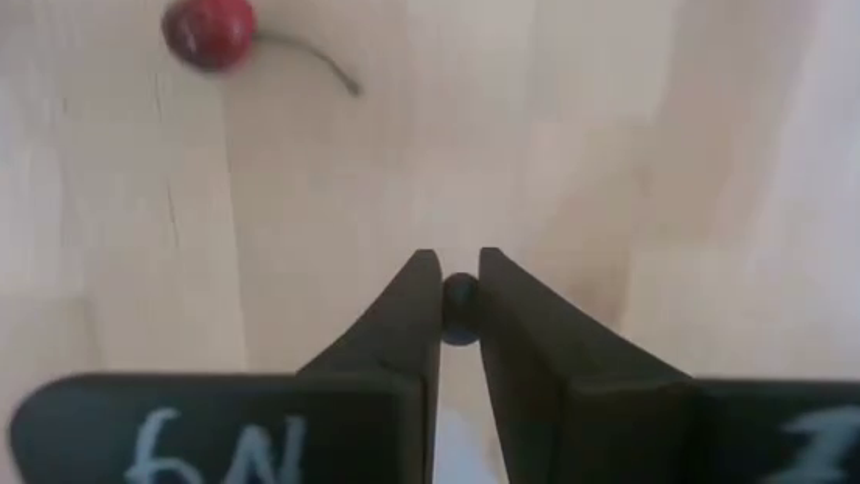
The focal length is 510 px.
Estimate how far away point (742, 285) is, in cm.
20.3
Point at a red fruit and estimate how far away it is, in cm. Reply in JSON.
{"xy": [209, 19], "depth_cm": 13.1}
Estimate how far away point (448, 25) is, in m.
0.15
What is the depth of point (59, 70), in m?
0.14
